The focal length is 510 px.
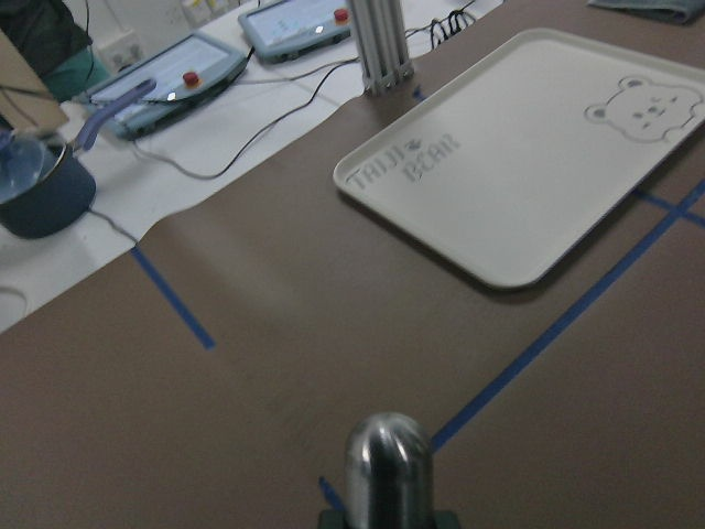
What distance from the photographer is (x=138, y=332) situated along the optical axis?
0.480 meters

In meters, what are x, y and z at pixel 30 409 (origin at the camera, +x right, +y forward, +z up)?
(-0.287, 0.454, -0.126)

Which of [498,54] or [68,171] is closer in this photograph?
[498,54]

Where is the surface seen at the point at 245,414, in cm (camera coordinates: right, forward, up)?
(-8.6, 41.0, -11.8)

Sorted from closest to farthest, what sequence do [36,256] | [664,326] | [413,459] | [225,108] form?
[413,459] → [664,326] → [36,256] → [225,108]

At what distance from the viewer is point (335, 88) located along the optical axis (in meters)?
0.803

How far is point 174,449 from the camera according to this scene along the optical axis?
0.407 metres

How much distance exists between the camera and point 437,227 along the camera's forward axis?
0.477 m

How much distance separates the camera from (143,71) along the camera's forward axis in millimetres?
931

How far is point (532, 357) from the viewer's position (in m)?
0.389

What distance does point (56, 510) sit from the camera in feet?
1.303

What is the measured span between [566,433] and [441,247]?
18.6cm

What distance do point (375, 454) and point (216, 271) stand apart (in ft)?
1.285

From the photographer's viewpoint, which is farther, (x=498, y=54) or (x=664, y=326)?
(x=498, y=54)

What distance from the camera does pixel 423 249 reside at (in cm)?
46.8

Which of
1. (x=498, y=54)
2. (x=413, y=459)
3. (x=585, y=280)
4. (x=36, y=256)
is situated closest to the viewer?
(x=413, y=459)

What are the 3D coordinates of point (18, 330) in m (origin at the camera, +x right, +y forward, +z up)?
(-0.336, 0.513, -0.063)

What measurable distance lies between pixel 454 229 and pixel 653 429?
22.1cm

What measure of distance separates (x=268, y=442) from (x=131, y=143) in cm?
62.8

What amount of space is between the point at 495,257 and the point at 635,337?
0.406ft

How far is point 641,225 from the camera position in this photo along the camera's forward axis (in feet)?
1.435

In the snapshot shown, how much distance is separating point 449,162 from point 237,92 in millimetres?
485

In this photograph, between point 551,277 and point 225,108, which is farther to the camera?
point 225,108
